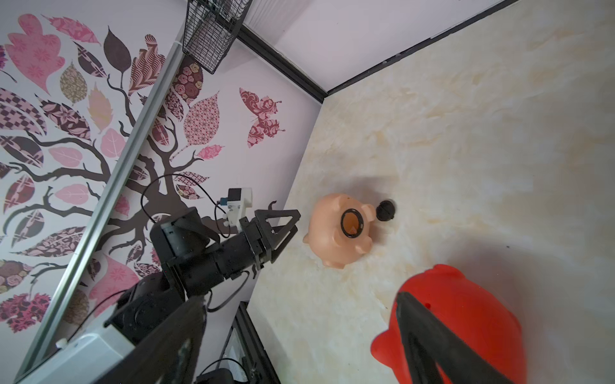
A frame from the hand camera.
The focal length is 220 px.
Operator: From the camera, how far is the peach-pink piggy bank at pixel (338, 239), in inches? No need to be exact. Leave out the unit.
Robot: 13
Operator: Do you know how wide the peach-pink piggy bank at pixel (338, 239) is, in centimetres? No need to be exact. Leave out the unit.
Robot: 11
